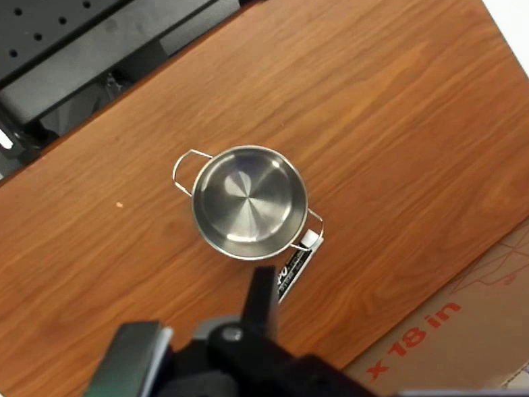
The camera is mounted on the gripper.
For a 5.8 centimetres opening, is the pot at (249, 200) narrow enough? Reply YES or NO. NO
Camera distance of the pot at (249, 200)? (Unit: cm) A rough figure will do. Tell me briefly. Looks like 47 centimetres.
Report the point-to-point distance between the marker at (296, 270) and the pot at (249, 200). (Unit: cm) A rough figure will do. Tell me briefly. Roughly 8 centimetres in a straight line.
